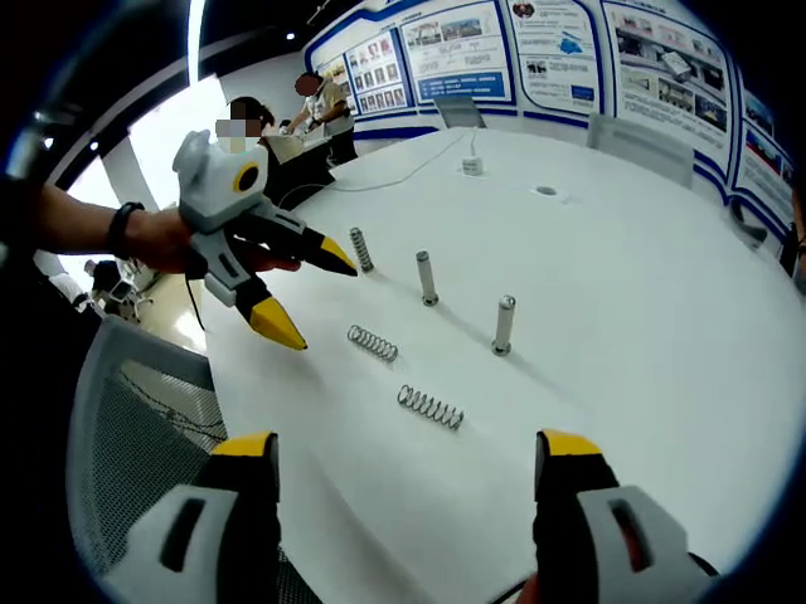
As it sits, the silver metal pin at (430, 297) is 56 millimeters tall.
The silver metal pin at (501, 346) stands 57 millimeters high.
